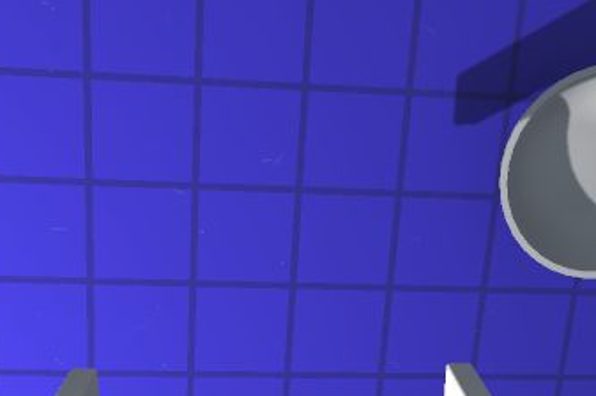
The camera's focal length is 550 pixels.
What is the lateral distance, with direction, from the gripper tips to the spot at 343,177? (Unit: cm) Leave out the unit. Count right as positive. 3
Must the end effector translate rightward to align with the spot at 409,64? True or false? True.
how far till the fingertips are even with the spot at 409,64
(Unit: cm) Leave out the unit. 10
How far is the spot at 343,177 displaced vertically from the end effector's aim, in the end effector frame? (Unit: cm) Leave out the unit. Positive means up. 4
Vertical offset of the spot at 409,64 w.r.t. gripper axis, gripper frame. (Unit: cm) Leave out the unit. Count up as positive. 9
